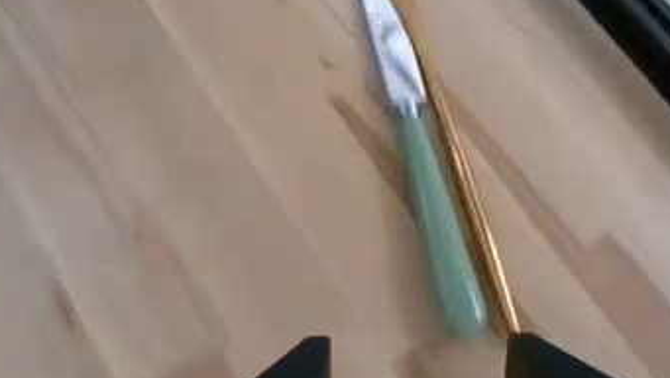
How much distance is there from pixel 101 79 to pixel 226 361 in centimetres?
13.9

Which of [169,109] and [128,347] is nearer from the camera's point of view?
[128,347]

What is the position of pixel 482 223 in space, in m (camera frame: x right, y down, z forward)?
(0.064, 0.015, 0.272)

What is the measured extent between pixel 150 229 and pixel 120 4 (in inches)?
4.49

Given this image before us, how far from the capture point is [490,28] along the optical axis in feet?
1.045

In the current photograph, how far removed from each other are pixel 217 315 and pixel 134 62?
0.125 meters

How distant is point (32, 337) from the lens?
0.799 feet

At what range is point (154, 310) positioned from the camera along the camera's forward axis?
0.251m

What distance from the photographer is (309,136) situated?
11.32 inches

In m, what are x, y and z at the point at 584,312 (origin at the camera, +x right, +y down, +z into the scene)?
(0.105, 0.052, 0.261)

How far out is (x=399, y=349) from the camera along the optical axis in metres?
0.250

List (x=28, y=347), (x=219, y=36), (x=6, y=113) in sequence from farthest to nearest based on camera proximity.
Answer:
(x=219, y=36)
(x=6, y=113)
(x=28, y=347)

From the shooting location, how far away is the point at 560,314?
0.260 metres

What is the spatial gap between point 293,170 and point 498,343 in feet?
0.371

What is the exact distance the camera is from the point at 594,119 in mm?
301

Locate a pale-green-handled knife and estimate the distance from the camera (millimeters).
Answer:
[413,154], 283 millimeters

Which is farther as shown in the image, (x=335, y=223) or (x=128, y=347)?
(x=335, y=223)

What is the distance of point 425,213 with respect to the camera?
0.889 feet
